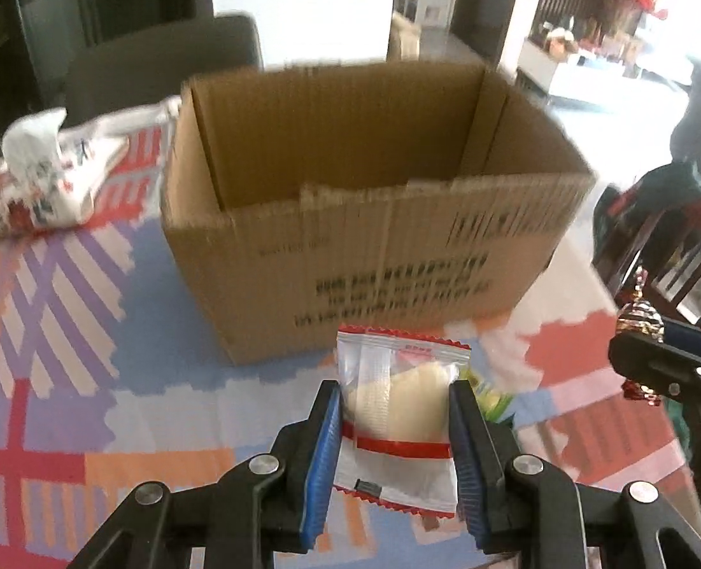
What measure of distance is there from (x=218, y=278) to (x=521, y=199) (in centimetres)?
15.6

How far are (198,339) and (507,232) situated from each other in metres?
0.232

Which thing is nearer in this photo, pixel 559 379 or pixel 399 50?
pixel 559 379

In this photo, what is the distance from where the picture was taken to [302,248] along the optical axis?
17.9cm

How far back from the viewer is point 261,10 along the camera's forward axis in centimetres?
101.8

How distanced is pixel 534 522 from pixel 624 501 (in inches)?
0.85

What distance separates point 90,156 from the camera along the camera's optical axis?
366mm

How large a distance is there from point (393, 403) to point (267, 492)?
0.049 m

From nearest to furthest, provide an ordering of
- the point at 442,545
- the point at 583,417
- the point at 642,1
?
the point at 442,545 → the point at 583,417 → the point at 642,1

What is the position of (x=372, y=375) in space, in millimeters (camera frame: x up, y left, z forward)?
(-27, -6, 112)

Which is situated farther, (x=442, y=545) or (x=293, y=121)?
(x=293, y=121)

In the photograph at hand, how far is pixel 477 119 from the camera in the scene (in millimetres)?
296

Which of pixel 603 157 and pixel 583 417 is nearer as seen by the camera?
pixel 583 417

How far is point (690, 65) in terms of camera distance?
6.544ft

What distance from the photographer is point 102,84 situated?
1.656 feet

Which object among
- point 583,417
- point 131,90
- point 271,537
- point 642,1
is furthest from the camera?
point 642,1

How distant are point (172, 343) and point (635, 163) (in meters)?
2.434

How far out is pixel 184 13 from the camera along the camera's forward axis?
39.92 inches

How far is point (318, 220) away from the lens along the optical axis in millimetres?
167

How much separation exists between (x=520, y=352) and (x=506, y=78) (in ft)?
0.700

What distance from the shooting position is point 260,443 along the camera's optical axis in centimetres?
24.1

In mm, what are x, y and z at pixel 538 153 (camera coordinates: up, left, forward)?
(91, -126, 235)

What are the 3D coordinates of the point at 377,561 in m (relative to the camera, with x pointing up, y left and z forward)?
(-0.169, -0.012, 0.195)
